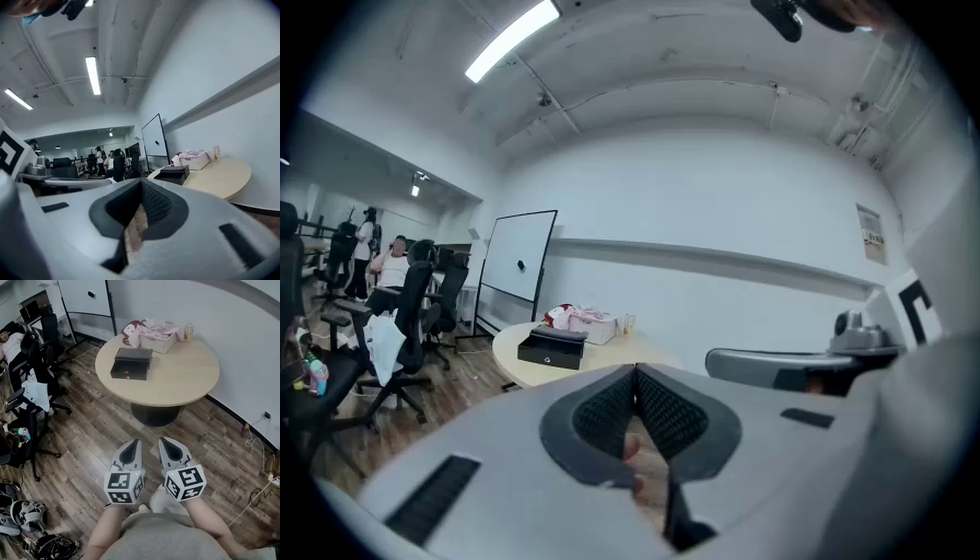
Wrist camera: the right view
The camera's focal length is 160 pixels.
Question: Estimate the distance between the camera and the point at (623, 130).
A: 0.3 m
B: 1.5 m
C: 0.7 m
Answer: B

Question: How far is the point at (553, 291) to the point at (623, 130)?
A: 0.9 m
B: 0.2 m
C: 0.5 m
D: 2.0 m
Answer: D

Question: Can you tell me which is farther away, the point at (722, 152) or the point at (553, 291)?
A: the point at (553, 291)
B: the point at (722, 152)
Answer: A

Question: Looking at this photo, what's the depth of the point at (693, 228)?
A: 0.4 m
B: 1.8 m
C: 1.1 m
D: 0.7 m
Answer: C

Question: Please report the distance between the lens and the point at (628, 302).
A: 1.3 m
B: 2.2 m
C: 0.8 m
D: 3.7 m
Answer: A

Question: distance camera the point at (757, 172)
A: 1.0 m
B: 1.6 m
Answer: A

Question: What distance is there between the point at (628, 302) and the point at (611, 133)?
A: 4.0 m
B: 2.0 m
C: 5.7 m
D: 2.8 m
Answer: B

